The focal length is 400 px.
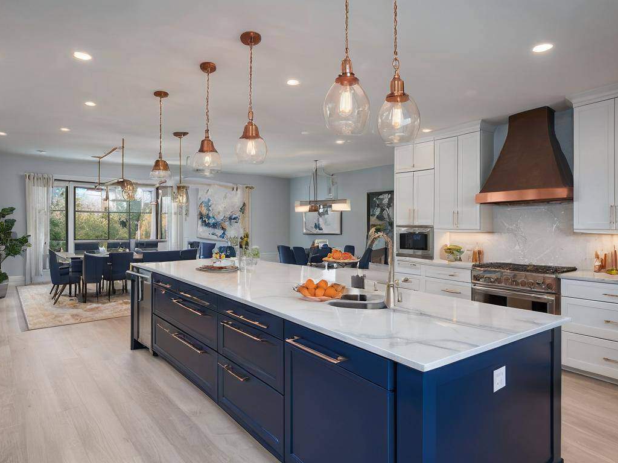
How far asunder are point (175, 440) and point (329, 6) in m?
2.74

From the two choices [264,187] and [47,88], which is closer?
[47,88]

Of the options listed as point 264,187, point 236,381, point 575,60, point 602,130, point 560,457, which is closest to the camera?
point 560,457

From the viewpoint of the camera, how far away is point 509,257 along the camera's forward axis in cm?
486

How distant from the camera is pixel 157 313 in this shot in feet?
12.0

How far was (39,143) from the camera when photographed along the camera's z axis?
20.6 feet

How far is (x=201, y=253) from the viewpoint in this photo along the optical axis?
872 centimetres

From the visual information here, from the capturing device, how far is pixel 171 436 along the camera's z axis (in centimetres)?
244

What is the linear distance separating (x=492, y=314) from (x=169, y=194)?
7.76m

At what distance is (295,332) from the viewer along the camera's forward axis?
2.00 meters

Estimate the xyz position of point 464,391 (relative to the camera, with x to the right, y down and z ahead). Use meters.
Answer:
(0.60, 0.62, 1.59)

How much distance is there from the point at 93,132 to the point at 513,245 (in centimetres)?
565

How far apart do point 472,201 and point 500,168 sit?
0.51m

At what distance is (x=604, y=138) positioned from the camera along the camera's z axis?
3.78 m

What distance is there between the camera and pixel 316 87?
12.2ft

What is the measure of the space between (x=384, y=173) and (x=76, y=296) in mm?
6344

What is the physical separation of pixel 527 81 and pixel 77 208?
8382 mm

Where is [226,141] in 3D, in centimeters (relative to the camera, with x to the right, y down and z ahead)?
(-129, -139, 612)

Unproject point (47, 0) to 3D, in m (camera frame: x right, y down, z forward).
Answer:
(-1.49, -1.32, 2.20)

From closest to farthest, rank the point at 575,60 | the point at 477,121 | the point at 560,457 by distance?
the point at 560,457, the point at 575,60, the point at 477,121

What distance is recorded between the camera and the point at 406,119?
1.85 meters

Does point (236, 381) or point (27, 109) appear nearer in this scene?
point (236, 381)

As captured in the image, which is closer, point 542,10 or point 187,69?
point 542,10
